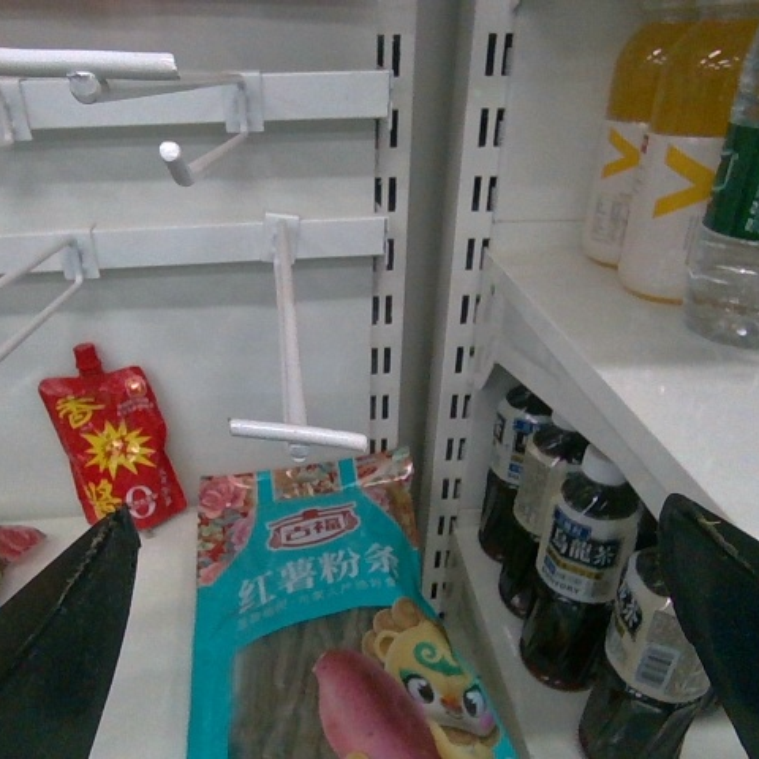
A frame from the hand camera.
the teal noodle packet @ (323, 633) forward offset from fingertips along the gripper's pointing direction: 21.0 cm
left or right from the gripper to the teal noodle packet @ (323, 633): left
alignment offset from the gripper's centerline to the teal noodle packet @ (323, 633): left 1.6 cm and down 28.5 cm
